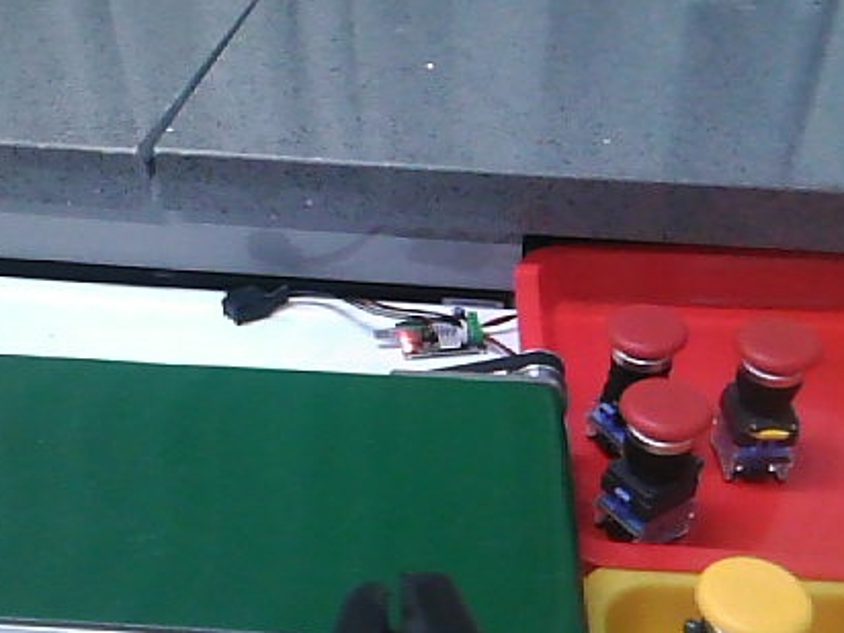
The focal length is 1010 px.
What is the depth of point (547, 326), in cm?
58.3
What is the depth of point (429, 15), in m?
0.783
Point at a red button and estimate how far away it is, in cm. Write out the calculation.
Position in the image: (644, 330)
Edge pixels: (609, 332), (687, 332)
Size in pixels = 687 - 609 = 78 px
True size ≈ 3.5 cm
Distance = focal length * true size / size in pixels = 1010 * 3.5 / 78 = 45.3 cm
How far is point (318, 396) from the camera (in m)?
0.438
